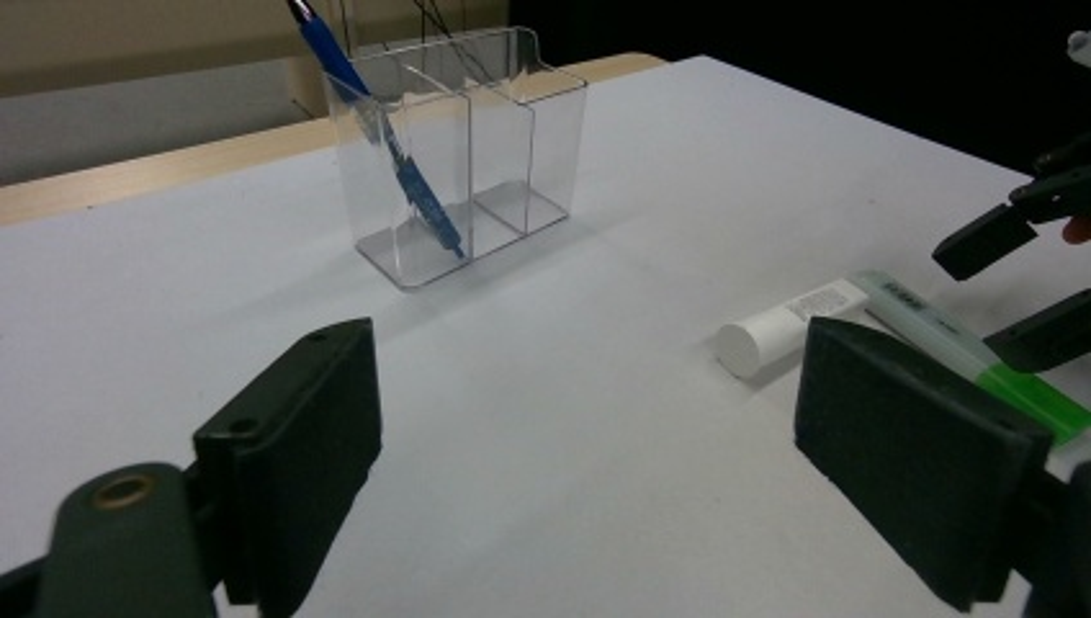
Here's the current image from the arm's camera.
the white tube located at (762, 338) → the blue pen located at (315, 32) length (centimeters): 24.3
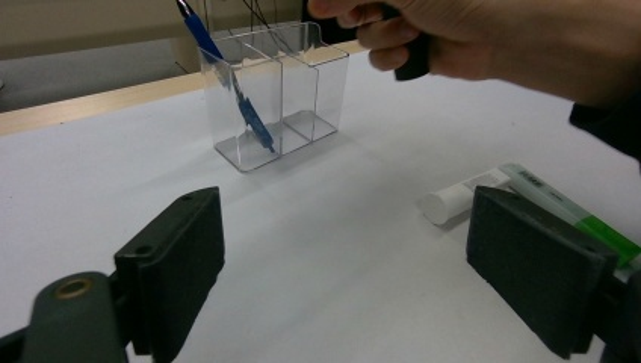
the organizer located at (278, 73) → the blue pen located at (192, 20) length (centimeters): 7.6
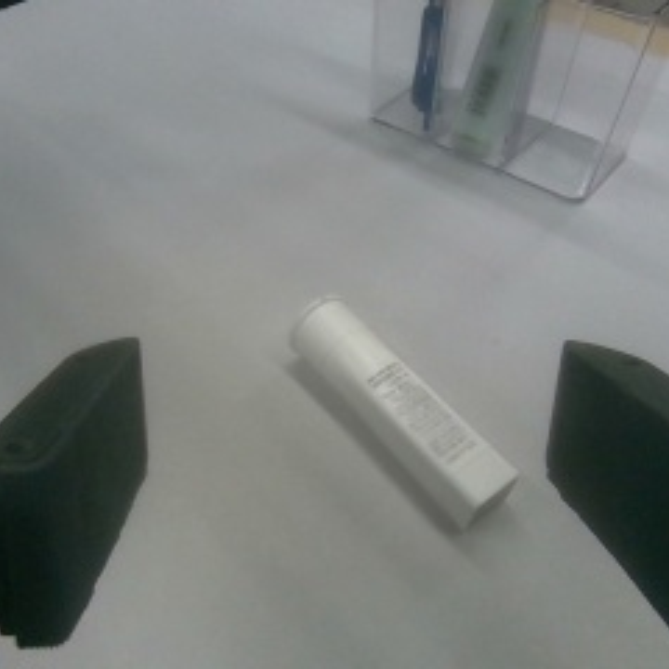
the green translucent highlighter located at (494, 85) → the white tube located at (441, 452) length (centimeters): 18.1
